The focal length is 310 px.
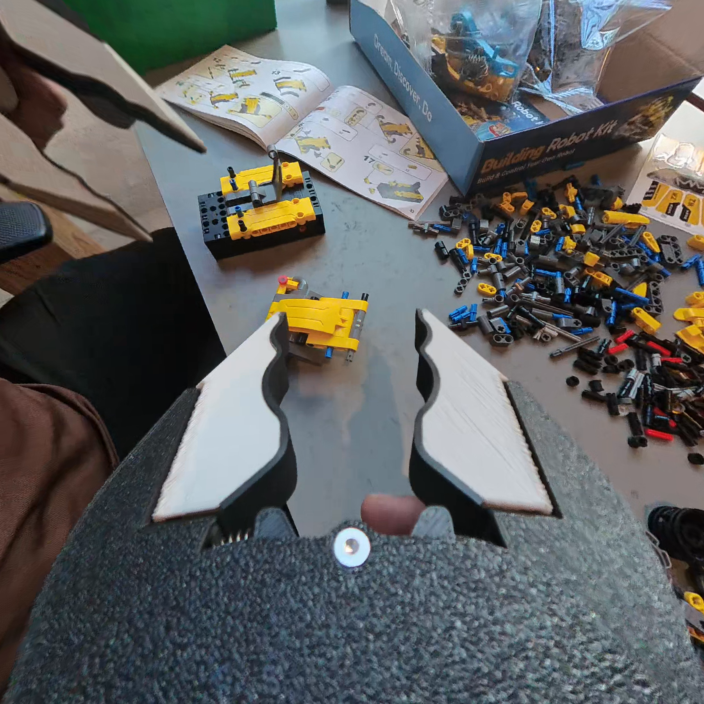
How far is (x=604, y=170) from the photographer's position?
32.0 cm

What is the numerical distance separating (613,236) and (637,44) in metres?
0.22

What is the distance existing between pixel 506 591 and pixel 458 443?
0.102 ft

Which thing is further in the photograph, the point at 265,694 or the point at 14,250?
the point at 14,250

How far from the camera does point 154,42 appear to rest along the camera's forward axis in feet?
1.24

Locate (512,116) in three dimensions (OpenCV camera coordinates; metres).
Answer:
(0.179, -0.261, 0.342)

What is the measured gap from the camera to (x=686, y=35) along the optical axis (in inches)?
11.38

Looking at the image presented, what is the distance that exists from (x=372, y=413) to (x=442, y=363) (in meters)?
0.14

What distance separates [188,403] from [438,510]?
68 mm

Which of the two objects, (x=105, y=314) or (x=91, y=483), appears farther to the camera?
(x=105, y=314)

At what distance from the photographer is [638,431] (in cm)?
22.0

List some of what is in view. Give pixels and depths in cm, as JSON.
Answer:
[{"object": "green bin", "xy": [162, 11], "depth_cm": 35.9}, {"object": "open booklet", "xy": [304, 125], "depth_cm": 34.1}, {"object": "sticker sheet", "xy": [690, 190], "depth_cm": 30.7}]

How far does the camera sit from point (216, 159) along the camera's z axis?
33.9cm

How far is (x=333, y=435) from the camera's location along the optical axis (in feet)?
0.76

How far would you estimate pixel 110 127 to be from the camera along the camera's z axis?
1.40 metres

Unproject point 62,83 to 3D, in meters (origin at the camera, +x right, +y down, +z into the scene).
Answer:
(-0.161, -0.150, 0.175)

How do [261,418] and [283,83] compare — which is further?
[283,83]

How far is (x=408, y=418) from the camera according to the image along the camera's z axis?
0.23m
